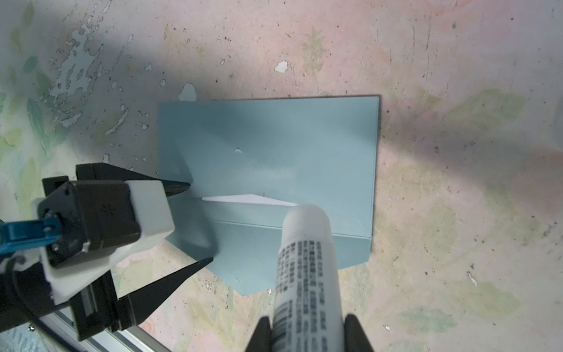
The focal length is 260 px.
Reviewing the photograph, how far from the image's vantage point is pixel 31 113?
34.9 centimetres

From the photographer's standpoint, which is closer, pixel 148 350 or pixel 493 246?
pixel 493 246

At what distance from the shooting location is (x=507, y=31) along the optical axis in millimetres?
178

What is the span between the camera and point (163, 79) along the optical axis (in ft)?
0.922

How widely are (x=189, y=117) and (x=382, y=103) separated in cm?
18.5

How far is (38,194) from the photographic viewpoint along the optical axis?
0.354 m

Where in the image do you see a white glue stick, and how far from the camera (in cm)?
(304, 258), 9.3 cm

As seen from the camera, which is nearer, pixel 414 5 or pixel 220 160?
pixel 414 5

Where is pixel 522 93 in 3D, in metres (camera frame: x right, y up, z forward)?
(0.176, 0.057, 0.176)

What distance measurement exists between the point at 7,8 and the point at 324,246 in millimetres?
479

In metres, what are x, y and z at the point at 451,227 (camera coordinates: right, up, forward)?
(0.136, -0.038, 0.196)

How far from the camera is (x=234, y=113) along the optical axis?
25.5 cm

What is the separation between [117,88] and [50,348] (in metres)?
0.322

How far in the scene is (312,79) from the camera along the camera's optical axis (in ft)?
0.750

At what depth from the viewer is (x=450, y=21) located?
19.0 centimetres

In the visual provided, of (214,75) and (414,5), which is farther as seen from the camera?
(214,75)

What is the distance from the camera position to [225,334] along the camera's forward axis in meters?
0.271

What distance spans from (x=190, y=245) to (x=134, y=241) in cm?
14.5
